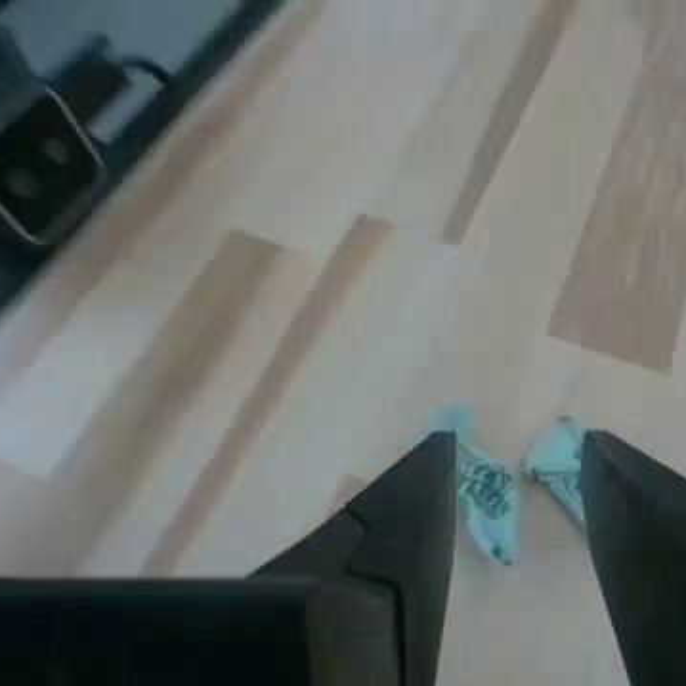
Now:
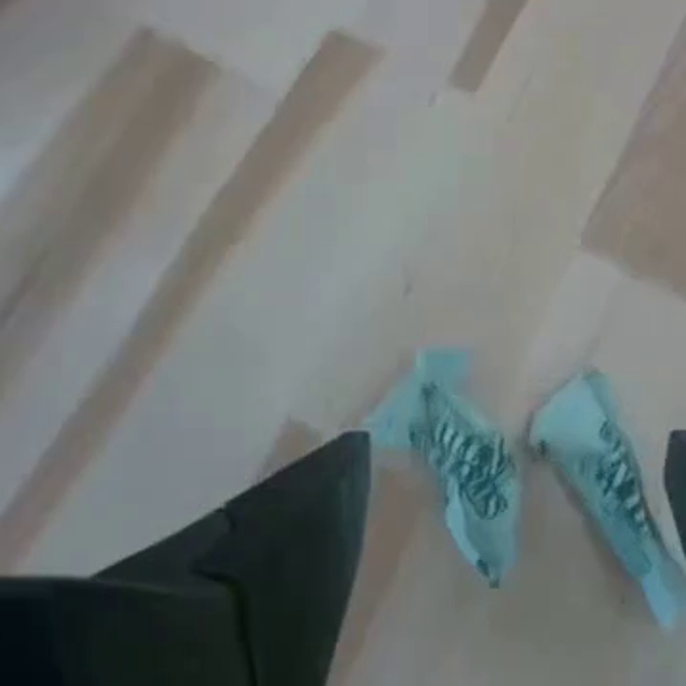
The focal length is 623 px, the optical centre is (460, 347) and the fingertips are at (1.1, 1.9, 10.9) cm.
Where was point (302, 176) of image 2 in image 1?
[345, 311]
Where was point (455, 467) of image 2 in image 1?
[470, 486]
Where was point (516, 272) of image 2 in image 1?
[503, 355]
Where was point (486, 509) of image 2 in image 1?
[495, 512]
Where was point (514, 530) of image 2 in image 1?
[517, 525]
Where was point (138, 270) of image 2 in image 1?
[237, 383]
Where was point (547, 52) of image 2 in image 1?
[507, 212]
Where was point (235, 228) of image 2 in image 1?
[302, 349]
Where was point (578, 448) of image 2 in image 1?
[559, 469]
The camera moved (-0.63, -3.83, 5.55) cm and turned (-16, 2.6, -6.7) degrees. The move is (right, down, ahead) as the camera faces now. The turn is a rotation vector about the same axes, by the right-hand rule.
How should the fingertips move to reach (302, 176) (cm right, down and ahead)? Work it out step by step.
Match in image 1: (345, 311)
Lens distortion: small
Corrected for the turn = (345, 311) rotated by (16, -2.6, 6.7) degrees = (323, 112)
Shift in y = 112 − 176 = -64 px
Pixels from centre = 112 − 347 = -235 px
Depth = (focal length × move down − pixels from centre × move ahead) ÷ shift = (623 × (-3.83) − (-235) × 5.55) ÷ (-64) = (-2386.09 − (-1304.25)) ÷ (-64) = -1081.84 ÷ (-64) = 16.9 cm
Right of the camera = (x − centre x) × depth ÷ focal length = (302 − 460) × 16.9 ÷ 623 = -4.3 cm
Down from the camera = (y − centre y) × depth ÷ focal length = (176 − 347) × 16.9 ÷ 623 = -4.6 cm
From the fingertips = (right, down, depth) − fingertips = (-4.3, -4.6, 16.9) − (1.1, 1.9, 10.9) = (-5.4, -6.5, 6.0) cm
If I closed now, would that point be between the fingertips? no
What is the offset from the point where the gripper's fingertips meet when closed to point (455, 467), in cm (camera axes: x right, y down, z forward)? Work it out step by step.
Match in image 1: (470, 486)
Lens distortion: small
Corrected for the turn = (470, 486) rotated by (16, -2.6, 6.7) degrees = (436, 309)
Shift in y = 309 − 467 = -158 px
Pixels from centre = 309 − 347 = -38 px
Depth = (focal length × move down − pixels from centre × move ahead) ÷ shift = (623 × (-3.83) − (-38) × 5.55) ÷ (-158) = (-2386.09 − (-210.9)) ÷ (-158) = -2175.19 ÷ (-158) = 13.8 cm
Right of the camera = (x − centre x) × depth ÷ focal length = (455 − 460) × 13.8 ÷ 623 = -0.1 cm
Down from the camera = (y − centre y) × depth ÷ focal length = (467 − 347) × 13.8 ÷ 623 = 2.7 cm
From the fingertips = (right, down, depth) − fingertips = (-0.1, 2.7, 13.8) − (1.1, 1.9, 10.9) = (-1.2, 0.8, 2.9) cm
If I closed now, would that point be between the fingertips? no
